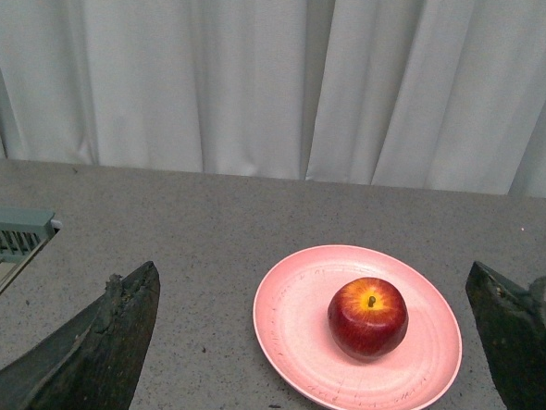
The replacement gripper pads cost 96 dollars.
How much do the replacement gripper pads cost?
96 dollars
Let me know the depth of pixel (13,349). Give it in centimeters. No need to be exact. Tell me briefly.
Somewhere near 39 cm.
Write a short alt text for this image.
A red apple on a pink plate in front of a pale curtain.
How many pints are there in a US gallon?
There are 8 pints in a US gallon.
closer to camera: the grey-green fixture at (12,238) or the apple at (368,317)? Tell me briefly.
Looks like the apple.
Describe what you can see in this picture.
A red apple sits on a pink plate on a speckled grey surface, with a pale curtain behind, a grey-green slotted object at the left edge and dark gripper fingers at the sides.
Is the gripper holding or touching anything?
No, nothing
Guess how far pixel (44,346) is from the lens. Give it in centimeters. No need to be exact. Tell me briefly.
It's 7 cm away.
